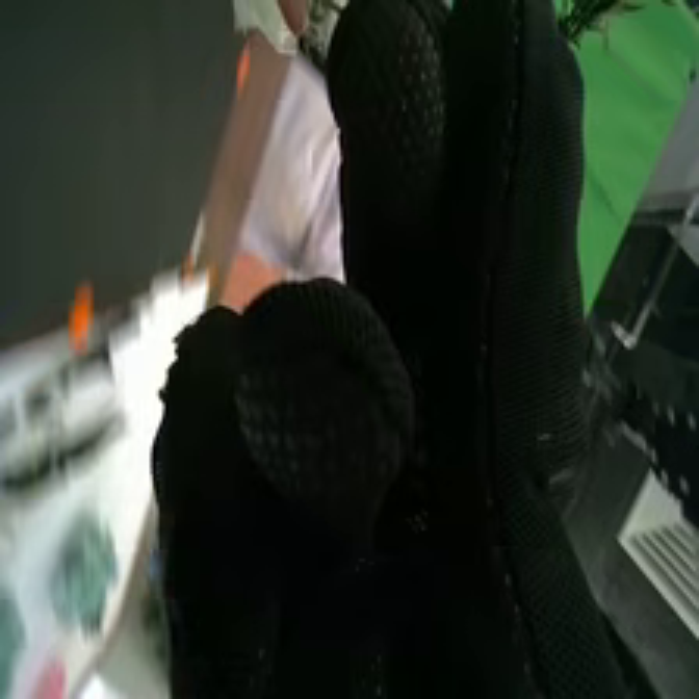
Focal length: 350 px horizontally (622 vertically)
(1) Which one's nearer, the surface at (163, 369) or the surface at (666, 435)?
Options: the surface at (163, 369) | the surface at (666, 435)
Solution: the surface at (163, 369)
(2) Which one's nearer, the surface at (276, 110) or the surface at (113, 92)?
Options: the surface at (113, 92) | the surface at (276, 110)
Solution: the surface at (113, 92)
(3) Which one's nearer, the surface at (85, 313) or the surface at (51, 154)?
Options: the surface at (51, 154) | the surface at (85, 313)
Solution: the surface at (51, 154)
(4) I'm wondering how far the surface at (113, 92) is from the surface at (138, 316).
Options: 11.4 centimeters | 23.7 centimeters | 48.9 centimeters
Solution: 11.4 centimeters
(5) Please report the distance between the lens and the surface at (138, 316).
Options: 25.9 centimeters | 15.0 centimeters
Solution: 25.9 centimeters
